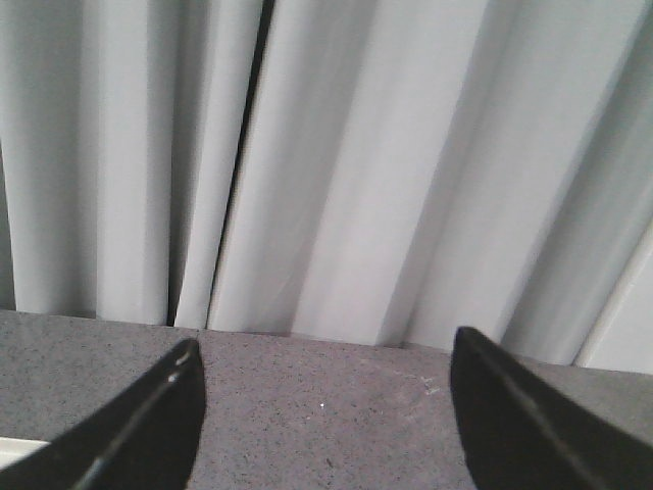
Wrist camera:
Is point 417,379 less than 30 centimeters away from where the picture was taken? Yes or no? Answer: No
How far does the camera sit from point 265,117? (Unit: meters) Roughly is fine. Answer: 0.55 meters
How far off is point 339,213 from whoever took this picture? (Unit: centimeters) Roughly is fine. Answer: 65 centimeters
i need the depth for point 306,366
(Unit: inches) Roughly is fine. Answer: 25 inches
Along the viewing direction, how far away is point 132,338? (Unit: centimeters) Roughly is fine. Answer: 63 centimeters
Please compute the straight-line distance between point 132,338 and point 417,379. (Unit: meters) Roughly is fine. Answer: 0.37 meters
